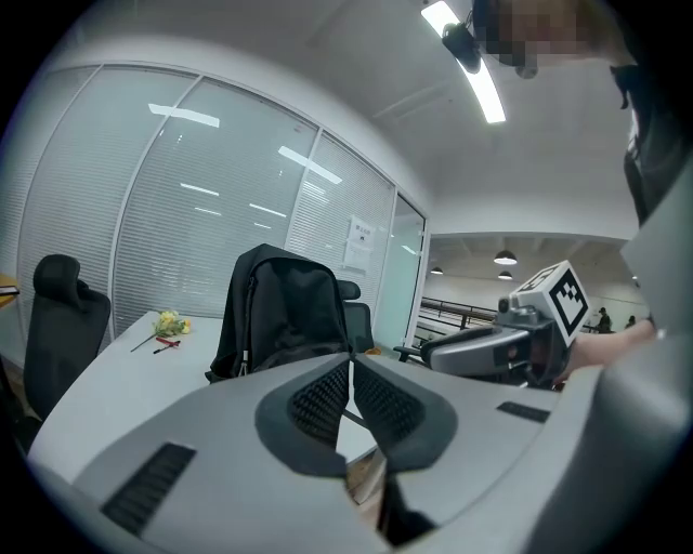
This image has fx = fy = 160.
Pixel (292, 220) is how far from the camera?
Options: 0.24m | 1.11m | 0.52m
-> 1.11m
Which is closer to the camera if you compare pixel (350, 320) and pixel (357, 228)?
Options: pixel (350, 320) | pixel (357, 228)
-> pixel (350, 320)
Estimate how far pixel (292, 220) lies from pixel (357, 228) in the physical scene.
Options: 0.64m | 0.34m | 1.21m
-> 0.64m
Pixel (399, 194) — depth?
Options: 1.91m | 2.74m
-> 1.91m
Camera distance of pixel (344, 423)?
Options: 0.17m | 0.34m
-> 0.34m
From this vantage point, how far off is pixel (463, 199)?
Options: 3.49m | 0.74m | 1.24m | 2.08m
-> 2.08m
